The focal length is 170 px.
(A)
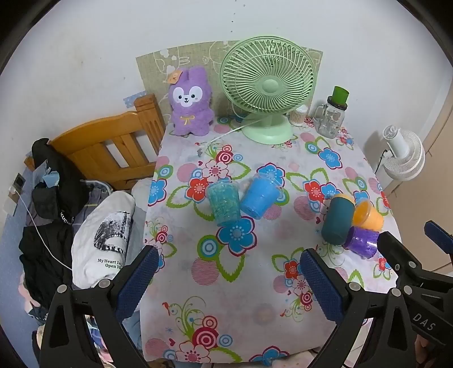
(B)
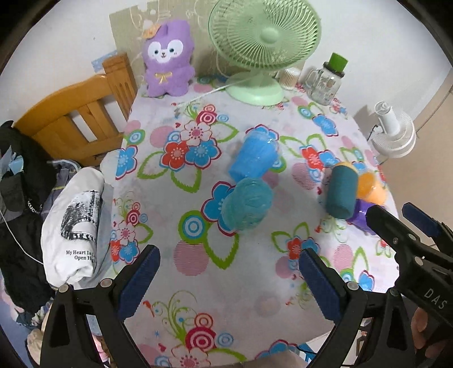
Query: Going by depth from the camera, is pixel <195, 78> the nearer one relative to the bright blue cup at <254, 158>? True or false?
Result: False.
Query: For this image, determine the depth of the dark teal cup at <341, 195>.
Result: Approximately 27 cm.
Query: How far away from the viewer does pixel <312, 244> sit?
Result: The camera is 28 cm from pixel <312, 244>.
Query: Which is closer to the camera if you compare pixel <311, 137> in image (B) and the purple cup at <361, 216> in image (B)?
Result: the purple cup at <361, 216> in image (B)
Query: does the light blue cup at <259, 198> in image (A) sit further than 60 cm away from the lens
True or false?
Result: False.
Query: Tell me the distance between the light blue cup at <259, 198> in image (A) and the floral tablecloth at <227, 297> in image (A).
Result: Just about 21 cm.
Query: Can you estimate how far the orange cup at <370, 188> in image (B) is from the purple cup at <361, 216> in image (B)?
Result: Roughly 7 cm in a straight line.
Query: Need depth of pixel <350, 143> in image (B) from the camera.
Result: Depth: 40 cm.
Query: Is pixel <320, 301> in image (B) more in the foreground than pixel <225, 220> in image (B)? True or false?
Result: True.
